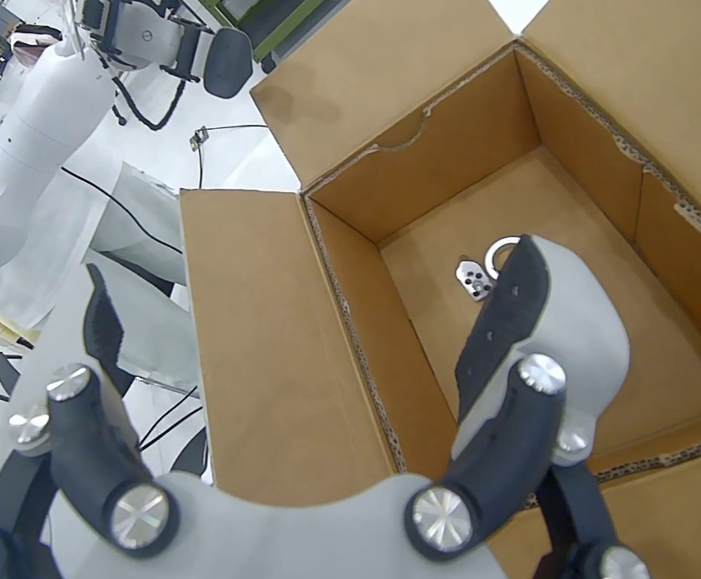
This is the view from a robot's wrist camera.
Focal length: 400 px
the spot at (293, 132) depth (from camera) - 0.388 m
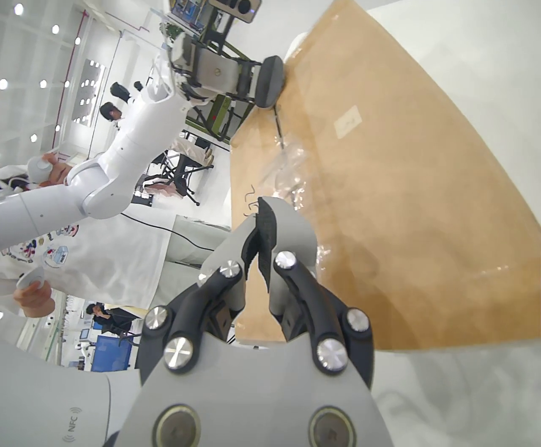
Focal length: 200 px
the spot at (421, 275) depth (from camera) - 0.094 m
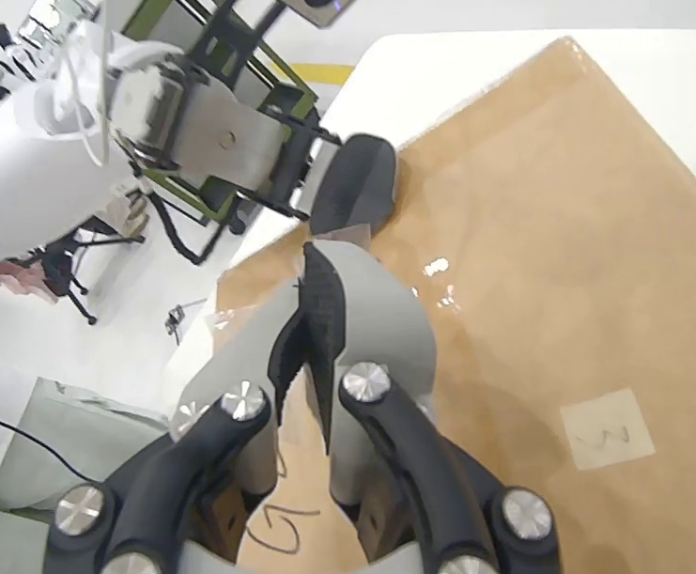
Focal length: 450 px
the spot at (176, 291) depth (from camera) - 2.120 m
